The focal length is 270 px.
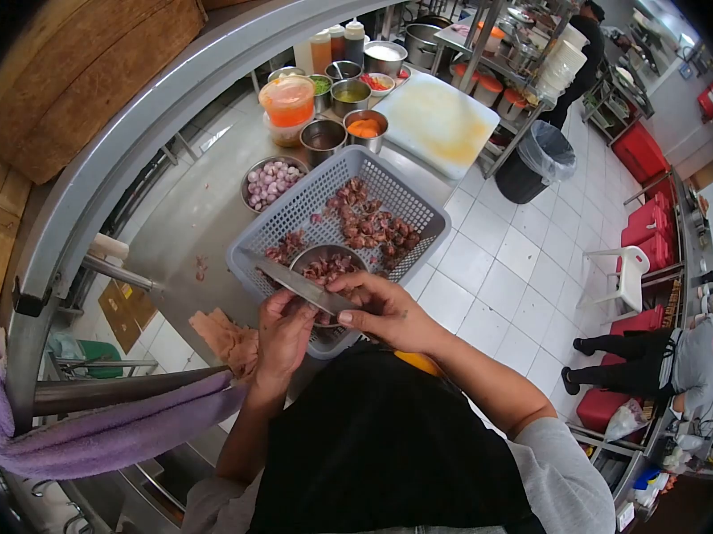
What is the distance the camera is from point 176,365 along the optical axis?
1.238m

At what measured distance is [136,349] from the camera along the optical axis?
1.222 m

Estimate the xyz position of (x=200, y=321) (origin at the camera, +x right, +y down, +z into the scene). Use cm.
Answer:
(-37.2, 12.6, 56.5)

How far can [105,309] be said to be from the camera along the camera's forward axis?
123.6 cm

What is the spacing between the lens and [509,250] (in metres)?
1.531

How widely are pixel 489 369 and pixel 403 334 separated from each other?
141mm

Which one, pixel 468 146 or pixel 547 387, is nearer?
pixel 468 146

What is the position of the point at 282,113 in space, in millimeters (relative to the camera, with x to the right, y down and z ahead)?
(-185, -388, 592)

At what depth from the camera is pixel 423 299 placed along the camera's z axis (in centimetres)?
146.2

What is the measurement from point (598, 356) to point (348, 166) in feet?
6.566

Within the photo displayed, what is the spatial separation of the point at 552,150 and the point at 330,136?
1472 mm

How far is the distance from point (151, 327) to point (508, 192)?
241.2cm

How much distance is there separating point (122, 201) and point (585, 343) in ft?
10.448

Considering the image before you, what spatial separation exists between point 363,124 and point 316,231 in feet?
1.090

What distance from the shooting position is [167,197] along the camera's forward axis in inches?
25.54

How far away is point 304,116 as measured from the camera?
62.3 centimetres

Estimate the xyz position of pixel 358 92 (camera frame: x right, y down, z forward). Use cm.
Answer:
(0.7, -52.7, 69.8)

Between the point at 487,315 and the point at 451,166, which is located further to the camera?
the point at 487,315

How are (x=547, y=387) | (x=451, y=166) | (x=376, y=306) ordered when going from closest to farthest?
(x=376, y=306)
(x=451, y=166)
(x=547, y=387)

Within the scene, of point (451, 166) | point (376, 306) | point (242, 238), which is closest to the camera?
point (376, 306)

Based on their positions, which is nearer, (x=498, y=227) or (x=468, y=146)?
(x=468, y=146)

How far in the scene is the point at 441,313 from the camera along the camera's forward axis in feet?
4.720

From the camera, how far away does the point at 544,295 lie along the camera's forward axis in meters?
1.446
